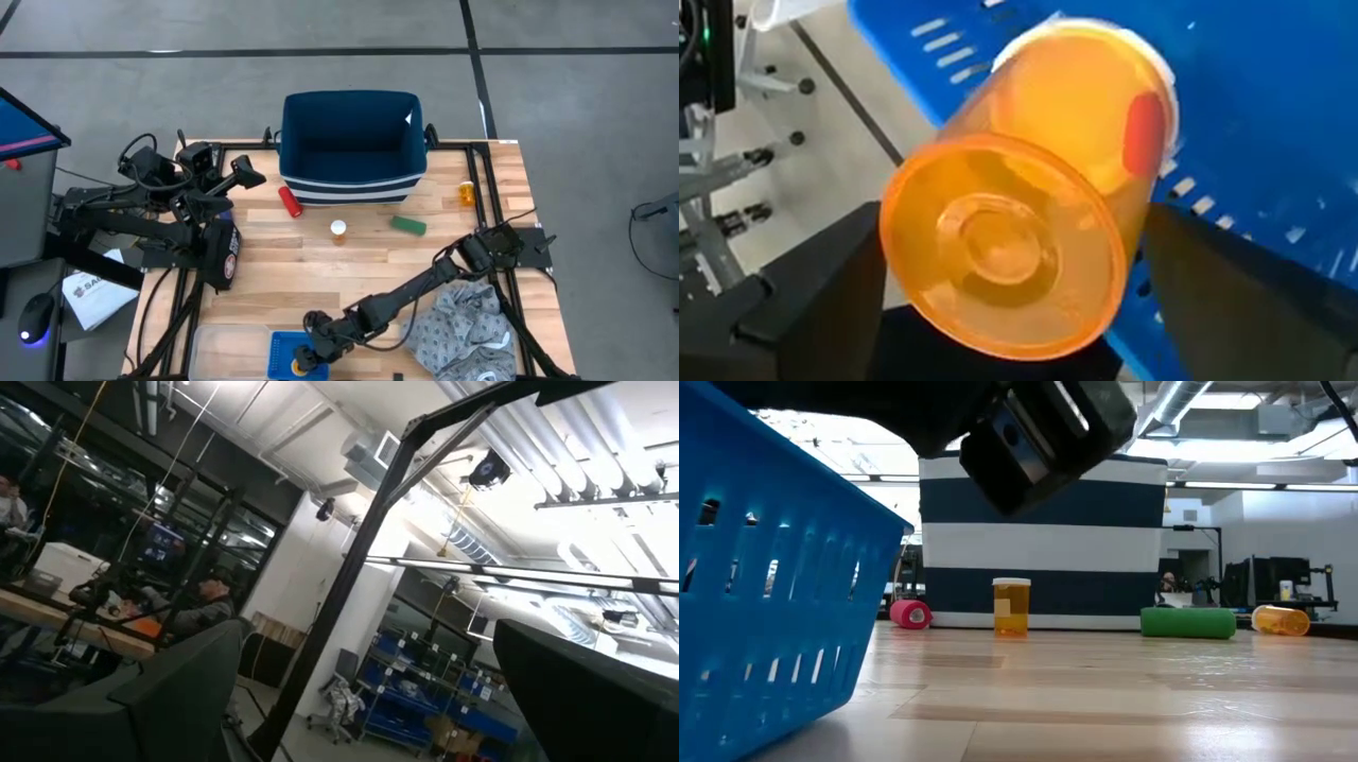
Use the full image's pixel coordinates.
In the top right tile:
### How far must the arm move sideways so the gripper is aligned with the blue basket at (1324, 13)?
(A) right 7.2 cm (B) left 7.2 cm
A

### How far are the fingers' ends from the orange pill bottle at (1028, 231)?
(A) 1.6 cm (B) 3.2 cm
A

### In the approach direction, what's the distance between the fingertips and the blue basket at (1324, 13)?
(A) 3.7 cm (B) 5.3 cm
A

